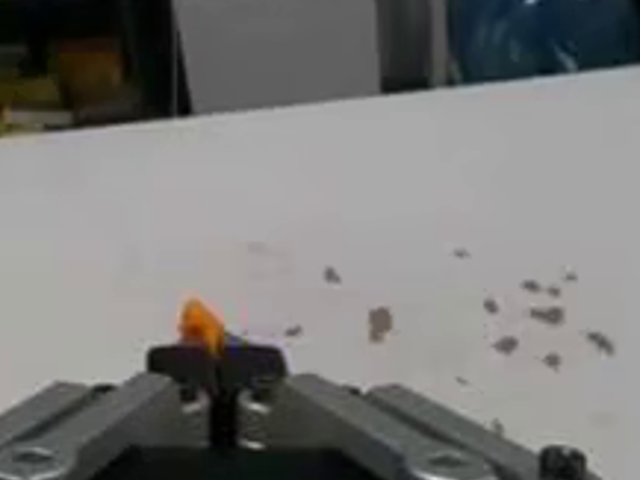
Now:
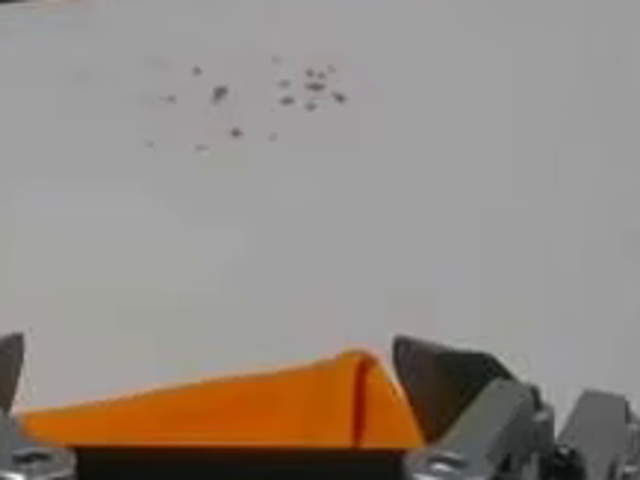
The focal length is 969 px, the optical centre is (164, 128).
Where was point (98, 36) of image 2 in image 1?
[153, 209]
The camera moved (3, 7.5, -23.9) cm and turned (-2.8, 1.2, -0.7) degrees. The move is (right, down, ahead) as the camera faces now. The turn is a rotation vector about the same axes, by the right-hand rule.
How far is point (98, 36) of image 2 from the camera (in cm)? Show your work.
Match in image 1: (153, 209)
Lens distortion: small
Corrected for the turn = (153, 209) rotated by (2.8, -1.2, 0.7) degrees = (132, 161)
Disparity in y = 161 − 36 = 125 px
Pixels from centre = 161 − 128 = 33 px
Depth = (focal length × move down − pixels from centre × move ahead) ÷ disparity = (969 × 7.5 − 33 × (-23.9)) ÷ 125 = (7267.5 − (-788.7)) ÷ 125 = 8056.2 ÷ 125 = 64.4 cm
